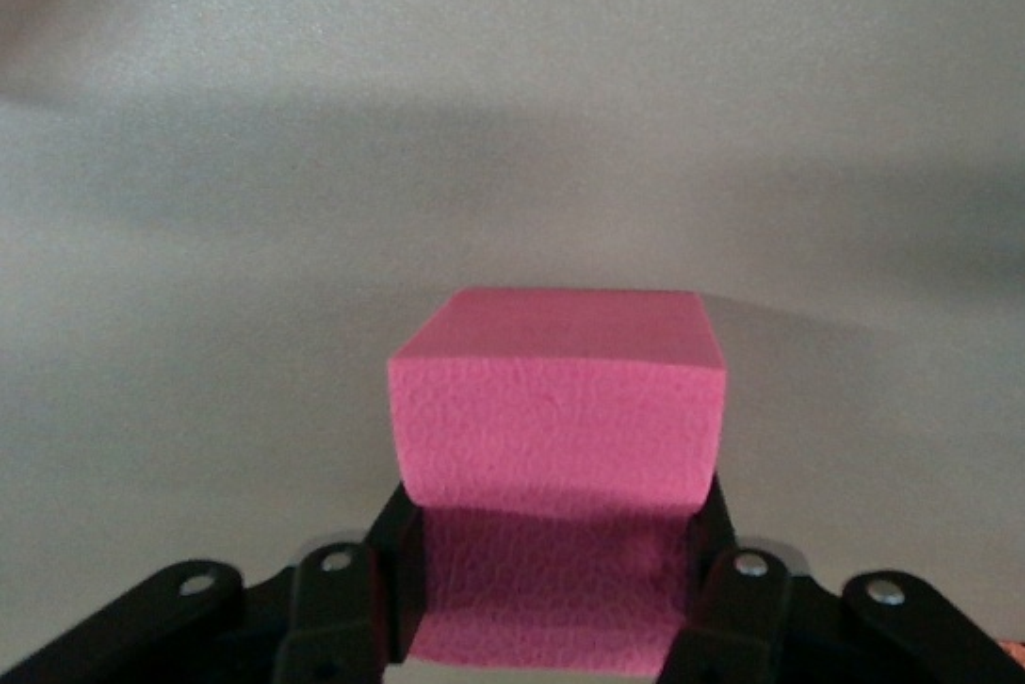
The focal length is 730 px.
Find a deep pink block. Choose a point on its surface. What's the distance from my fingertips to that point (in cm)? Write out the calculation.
Where the fingertips would meet: at (562, 521), depth ≈ 16.4 cm
Deep pink block: at (558, 411), depth ≈ 12.9 cm
Forward = object depth − fingertip depth = 12.9 − 16.4 = -3.5 cm
Right of the fingertips ≈ 0.2 cm
Down from the fingertips ≈ -3.3 cm
Distance = √(forward² + right² + down²) = √((-3.5)² + 0.2² + (-3.3)²) = 4.8 cm
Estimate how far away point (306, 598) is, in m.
0.105
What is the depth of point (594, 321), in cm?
15.5
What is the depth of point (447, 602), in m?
0.137
